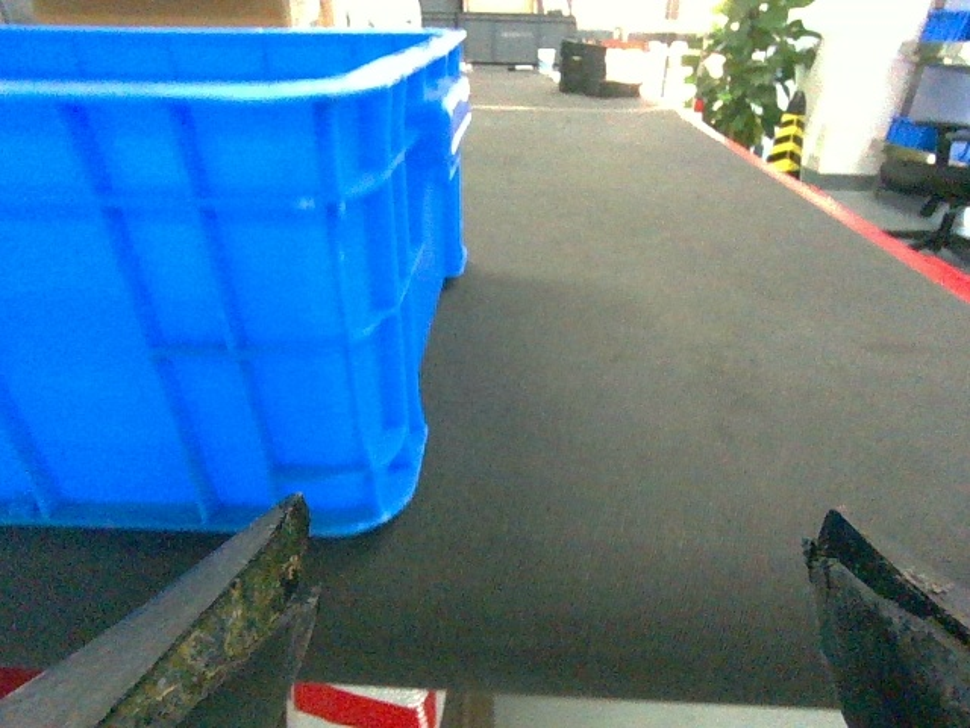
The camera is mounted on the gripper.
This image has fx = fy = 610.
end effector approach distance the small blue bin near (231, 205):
0.101 m.
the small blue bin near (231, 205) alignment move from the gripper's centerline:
0.087 m to the left, 0.025 m up.
